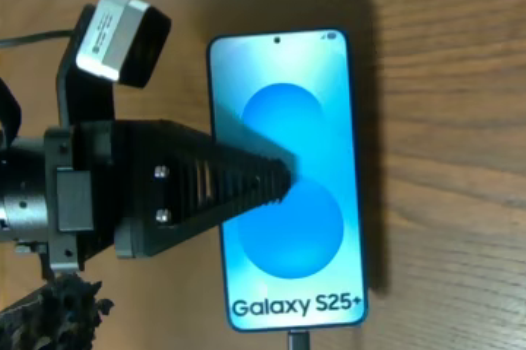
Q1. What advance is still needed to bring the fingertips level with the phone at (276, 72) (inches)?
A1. 6.5 inches.

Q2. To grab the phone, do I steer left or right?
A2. Left.

